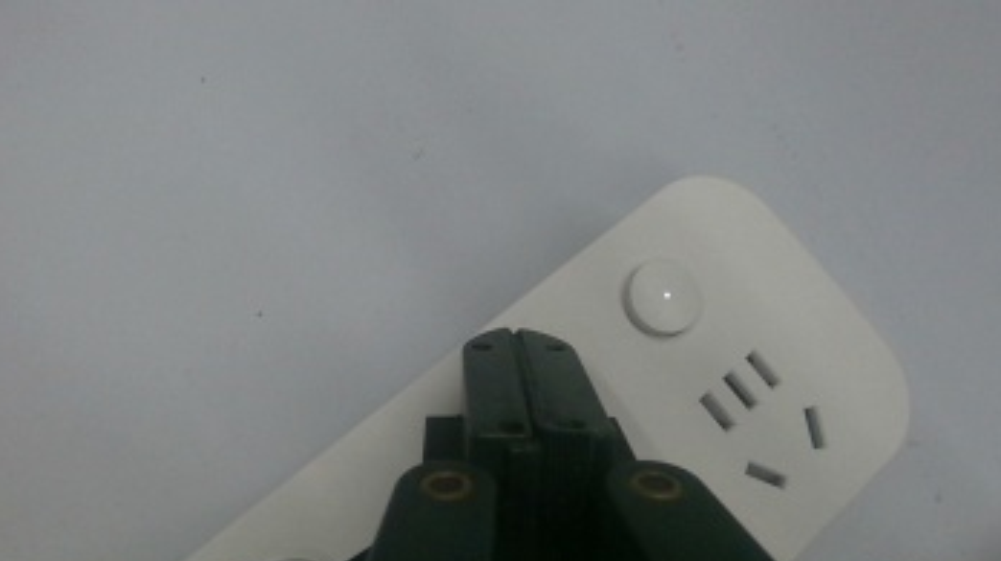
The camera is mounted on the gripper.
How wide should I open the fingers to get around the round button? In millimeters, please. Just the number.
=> 15
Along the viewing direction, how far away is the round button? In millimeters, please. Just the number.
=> 122
